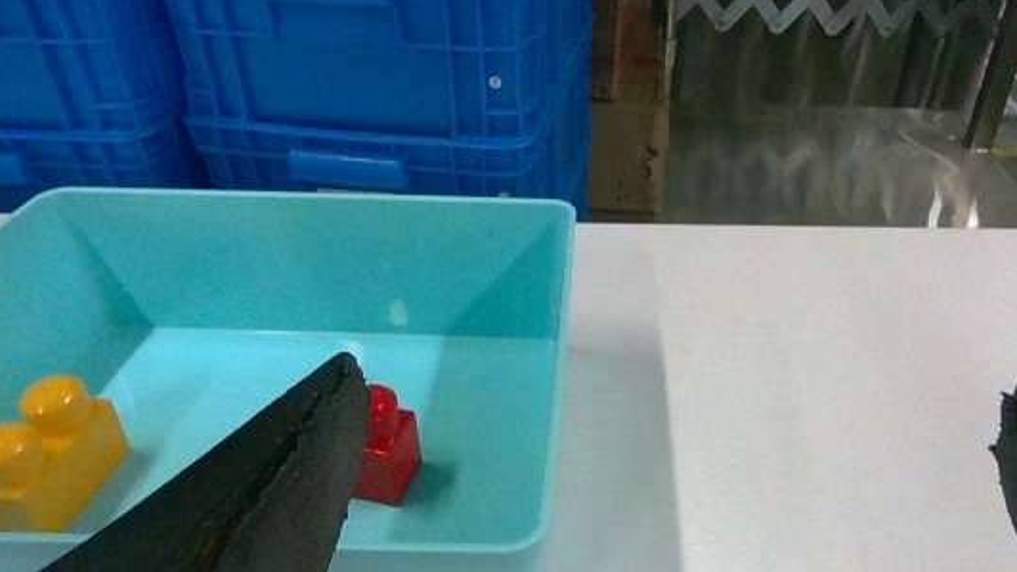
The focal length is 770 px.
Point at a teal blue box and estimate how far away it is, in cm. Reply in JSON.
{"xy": [192, 303], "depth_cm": 48.1}
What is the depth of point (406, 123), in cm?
64.8
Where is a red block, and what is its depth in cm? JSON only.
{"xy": [390, 463], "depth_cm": 36.3}
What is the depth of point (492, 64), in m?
0.613
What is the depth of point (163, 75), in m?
0.651
